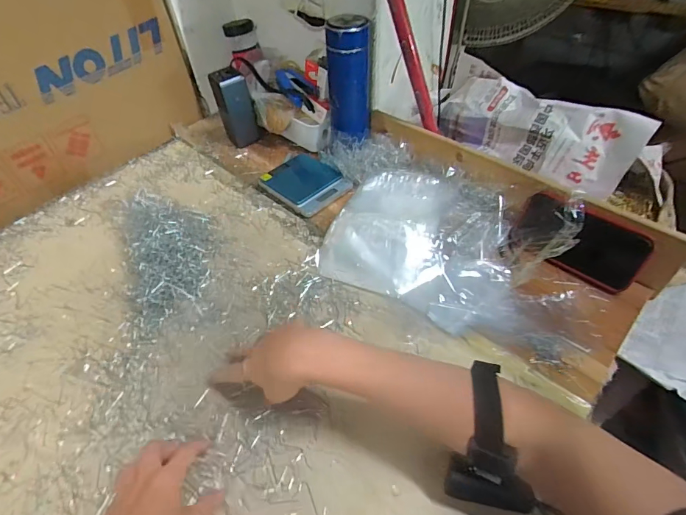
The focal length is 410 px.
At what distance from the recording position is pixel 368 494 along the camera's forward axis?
38.9cm

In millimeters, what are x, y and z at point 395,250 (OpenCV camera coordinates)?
(69, -9, 540)

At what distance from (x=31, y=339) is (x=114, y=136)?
14.92 inches

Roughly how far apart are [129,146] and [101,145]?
0.049 meters

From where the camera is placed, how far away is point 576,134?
55.6cm

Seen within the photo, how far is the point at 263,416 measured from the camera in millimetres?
440

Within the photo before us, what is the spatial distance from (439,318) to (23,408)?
1.557ft

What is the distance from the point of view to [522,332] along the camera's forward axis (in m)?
0.487

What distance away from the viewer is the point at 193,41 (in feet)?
2.431

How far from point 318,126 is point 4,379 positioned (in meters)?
0.547

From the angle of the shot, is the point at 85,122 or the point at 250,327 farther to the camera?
the point at 85,122

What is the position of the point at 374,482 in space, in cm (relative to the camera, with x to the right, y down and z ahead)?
(3.0, 21.6, 39.7)

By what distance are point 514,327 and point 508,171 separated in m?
0.214

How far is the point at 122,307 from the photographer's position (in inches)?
21.05

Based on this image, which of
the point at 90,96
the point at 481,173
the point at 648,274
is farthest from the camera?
the point at 90,96

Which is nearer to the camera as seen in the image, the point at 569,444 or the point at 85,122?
the point at 569,444

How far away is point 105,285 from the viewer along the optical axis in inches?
22.11

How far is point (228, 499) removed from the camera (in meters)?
0.387

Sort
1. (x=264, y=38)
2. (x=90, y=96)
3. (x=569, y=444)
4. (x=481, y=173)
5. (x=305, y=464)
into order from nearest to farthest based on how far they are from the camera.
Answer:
1. (x=569, y=444)
2. (x=305, y=464)
3. (x=481, y=173)
4. (x=90, y=96)
5. (x=264, y=38)

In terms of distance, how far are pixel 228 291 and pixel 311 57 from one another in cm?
41.2

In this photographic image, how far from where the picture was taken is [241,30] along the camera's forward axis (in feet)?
2.470

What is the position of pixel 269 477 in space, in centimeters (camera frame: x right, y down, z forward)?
(-7.1, 21.3, 40.1)
